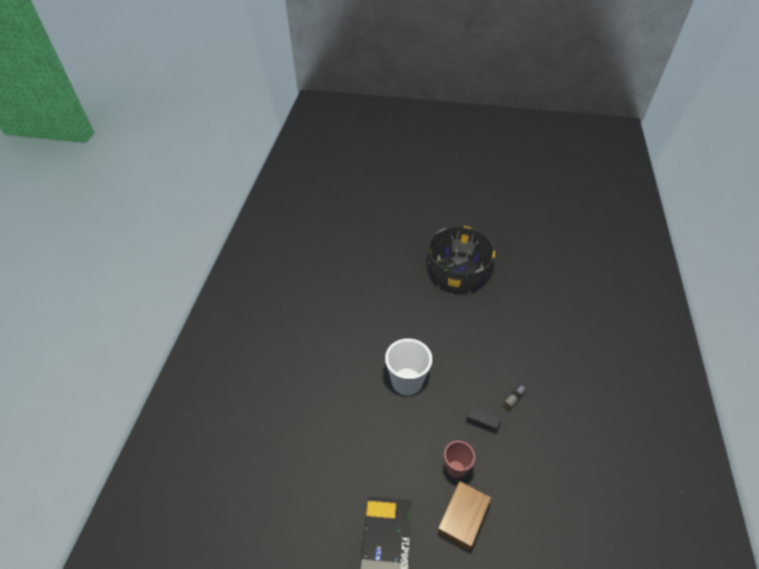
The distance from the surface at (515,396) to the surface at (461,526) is 0.240 m.
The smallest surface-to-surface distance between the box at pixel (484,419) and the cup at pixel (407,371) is 0.088 m.
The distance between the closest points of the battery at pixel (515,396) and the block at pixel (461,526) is 0.157 m.
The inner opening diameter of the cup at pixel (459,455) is 0.042 m.
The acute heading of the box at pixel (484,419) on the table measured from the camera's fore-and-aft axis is 66 degrees.
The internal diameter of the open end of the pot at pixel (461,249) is 0.123 m.
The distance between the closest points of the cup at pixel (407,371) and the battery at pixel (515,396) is 0.137 m.
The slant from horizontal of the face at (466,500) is 0 degrees.
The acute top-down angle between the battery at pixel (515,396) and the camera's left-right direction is 47 degrees.
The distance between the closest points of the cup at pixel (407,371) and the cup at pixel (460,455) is 0.113 m.
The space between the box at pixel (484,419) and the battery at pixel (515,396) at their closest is 0.028 m.
